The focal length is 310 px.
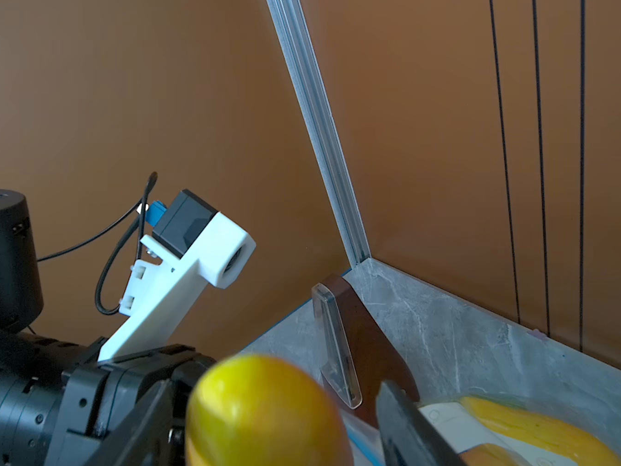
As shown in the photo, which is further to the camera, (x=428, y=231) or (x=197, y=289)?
(x=428, y=231)

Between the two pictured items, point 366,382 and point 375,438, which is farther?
point 366,382

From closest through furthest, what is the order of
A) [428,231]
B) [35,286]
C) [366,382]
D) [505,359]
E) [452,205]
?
[35,286] < [366,382] < [505,359] < [452,205] < [428,231]

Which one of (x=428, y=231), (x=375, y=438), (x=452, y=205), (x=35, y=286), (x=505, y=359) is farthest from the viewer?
(x=428, y=231)

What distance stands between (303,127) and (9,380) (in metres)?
0.60

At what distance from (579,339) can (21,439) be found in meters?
0.59

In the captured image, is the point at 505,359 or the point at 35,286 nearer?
the point at 35,286

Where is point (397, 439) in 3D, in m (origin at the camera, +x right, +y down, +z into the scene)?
(0.022, 0.049, 0.085)

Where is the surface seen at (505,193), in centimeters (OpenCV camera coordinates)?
(25.2, -5.0, 43.8)

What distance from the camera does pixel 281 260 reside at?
0.69 m

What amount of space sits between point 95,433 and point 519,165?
0.47 m

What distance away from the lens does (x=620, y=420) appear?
37.5cm

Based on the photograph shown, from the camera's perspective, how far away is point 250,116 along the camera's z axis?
583 mm

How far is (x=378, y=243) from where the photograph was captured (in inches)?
28.71

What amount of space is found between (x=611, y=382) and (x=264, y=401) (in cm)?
48.9

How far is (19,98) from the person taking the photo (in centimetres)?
39.7

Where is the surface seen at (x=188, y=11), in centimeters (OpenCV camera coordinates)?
(-20.6, -34.8, 48.8)

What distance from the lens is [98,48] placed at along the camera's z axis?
17.07 inches

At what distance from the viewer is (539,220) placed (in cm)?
42.3

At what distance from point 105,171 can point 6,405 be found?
0.44 m

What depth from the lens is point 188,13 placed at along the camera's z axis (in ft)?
1.60

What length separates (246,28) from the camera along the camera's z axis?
1.781 feet

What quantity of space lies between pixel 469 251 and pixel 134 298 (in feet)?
1.68
